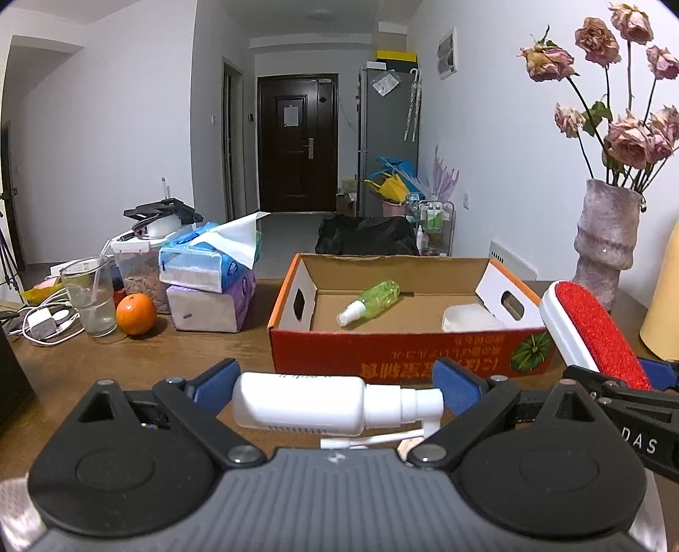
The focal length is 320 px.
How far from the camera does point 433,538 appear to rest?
0.117 feet

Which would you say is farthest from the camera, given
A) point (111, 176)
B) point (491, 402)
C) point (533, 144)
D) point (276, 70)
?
point (276, 70)

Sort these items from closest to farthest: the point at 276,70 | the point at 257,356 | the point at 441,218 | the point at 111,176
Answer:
the point at 257,356
the point at 441,218
the point at 111,176
the point at 276,70

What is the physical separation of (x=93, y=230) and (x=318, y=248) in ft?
8.29

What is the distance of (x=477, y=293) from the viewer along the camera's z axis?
51.3 cm

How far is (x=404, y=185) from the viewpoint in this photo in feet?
8.05

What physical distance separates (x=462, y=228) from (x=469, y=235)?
117mm

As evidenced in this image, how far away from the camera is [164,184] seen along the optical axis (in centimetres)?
230.4

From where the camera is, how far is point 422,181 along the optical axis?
2.63 metres

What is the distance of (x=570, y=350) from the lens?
0.16 m

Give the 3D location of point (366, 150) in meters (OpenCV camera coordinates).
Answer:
(0.266, -1.220, 2.737)

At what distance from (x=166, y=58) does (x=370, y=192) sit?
2262 mm

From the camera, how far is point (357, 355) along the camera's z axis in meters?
0.30

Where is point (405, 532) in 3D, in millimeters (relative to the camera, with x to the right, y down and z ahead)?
(11, 39, 38)

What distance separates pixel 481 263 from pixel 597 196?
0.870 ft

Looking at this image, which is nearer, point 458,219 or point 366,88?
point 458,219

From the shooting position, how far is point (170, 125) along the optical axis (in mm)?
2137

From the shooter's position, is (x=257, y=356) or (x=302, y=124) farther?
(x=302, y=124)

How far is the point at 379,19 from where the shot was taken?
2.64 m

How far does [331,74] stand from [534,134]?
12.467 ft

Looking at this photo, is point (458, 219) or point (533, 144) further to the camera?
point (458, 219)

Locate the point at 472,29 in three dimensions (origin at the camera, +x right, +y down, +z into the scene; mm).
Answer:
(779, -1468, 1270)

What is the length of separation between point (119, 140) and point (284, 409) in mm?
3063
